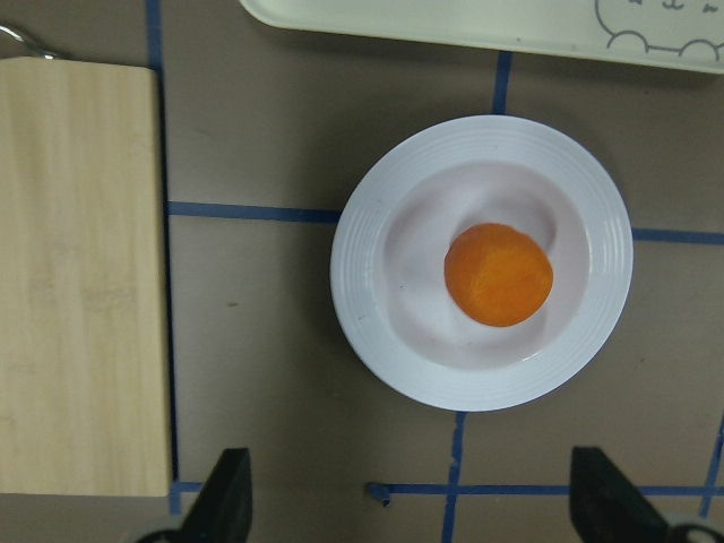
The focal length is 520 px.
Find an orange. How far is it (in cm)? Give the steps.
Location: (499, 272)
Endpoints: (458, 235), (534, 311)
Apparent size = √((534 - 458)² + (311 - 235)²) = 107 px
Real size ≈ 7.4 cm
Distance = focal length × real size / apparent size = 520 × 7.4 / 107 = 36.0 cm
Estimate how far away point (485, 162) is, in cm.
36.5
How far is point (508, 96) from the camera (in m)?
0.381
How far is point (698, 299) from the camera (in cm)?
43.6
